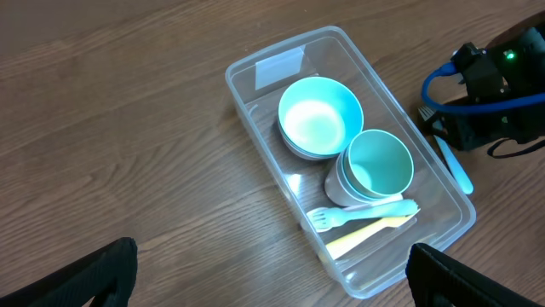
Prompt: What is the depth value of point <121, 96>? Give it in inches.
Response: Around 17.3 in.

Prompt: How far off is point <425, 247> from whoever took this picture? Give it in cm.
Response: Around 8.7 cm.

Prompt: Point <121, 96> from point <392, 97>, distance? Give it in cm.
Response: Around 40.6 cm.

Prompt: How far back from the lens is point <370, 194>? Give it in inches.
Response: Around 11.8 in.

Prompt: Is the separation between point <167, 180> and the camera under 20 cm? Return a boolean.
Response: False

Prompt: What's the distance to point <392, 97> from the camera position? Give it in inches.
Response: Around 14.2 in.

